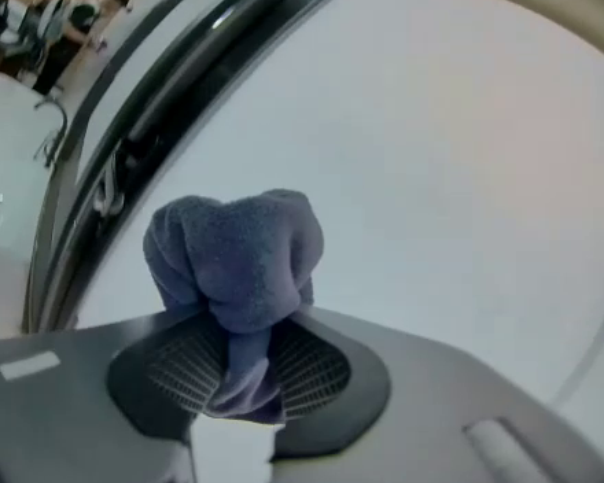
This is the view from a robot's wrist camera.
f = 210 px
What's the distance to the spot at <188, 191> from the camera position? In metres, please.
I'd say 0.203 m.
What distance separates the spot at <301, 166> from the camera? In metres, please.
I'd estimate 0.158 m.
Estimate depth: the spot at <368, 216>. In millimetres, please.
Roughly 135 mm from the viewpoint.
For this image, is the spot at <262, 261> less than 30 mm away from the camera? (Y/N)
N
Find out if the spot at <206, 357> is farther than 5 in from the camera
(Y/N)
N
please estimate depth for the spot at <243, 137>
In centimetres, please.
I'd estimate 18.6 cm.
